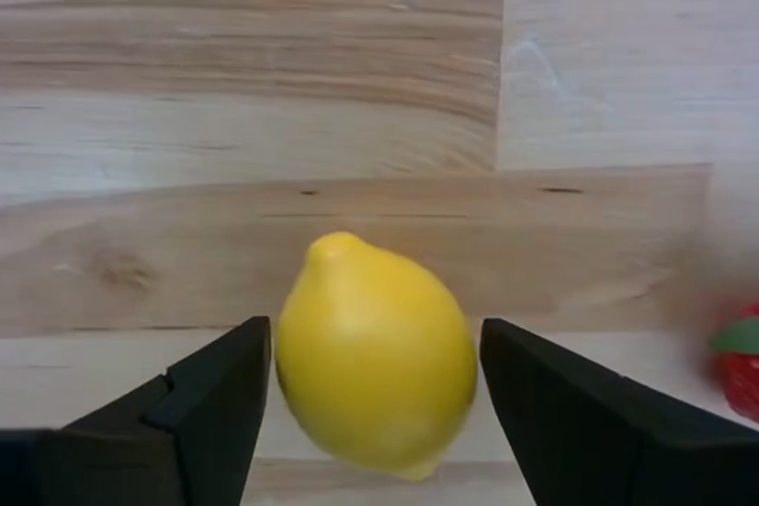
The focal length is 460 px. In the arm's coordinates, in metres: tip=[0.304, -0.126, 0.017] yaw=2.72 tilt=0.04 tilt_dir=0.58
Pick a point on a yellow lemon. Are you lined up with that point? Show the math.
Yellow lemon: at (374, 353)
Where the gripper would land: (377, 336)
Gap right in the picture ≈ -0.002 m
Gap up in the picture ≈ 0.001 m
Picture right, in the arm's axes = (cos(yaw), sin(yaw)) = (cos(2.72), sin(2.72)) = (-0.912, 0.409)
Picture up, in the arm's axes = (-sin(yaw), cos(yaw)) = (-0.409, -0.912)
Move = gap right · picture right + gap up · picture up = -0.002 · (-0.912, 0.409) + 0.001 · (-0.409, -0.912) = (0.001, -0.002) m
Target = tip + move = (0.304, -0.126) + (0.001, -0.002) = (0.305, -0.128) m
Distance to move = √(0.001² + (-0.002)²) = 0.002 m
Lined up (within 0.02 m)? 0.002 < 0.02, so yes
